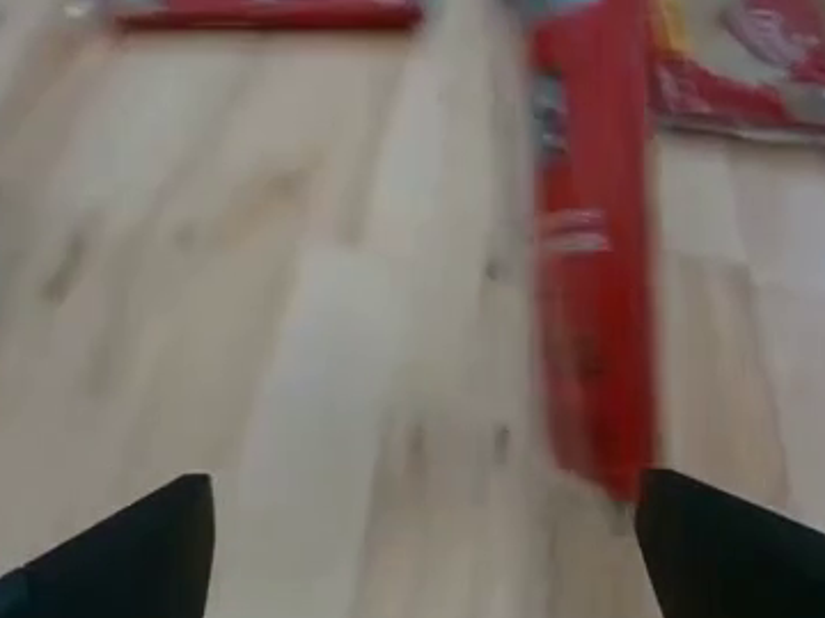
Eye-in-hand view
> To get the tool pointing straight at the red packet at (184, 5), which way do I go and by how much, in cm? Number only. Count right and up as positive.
(-9.9, 10.4)
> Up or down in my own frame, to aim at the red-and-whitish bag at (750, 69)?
up
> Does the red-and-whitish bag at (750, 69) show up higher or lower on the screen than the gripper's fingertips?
higher
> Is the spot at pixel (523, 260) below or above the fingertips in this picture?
above
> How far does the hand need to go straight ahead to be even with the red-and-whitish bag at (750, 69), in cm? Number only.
29.9
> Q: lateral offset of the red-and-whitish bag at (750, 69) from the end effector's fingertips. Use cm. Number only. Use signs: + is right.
18.4
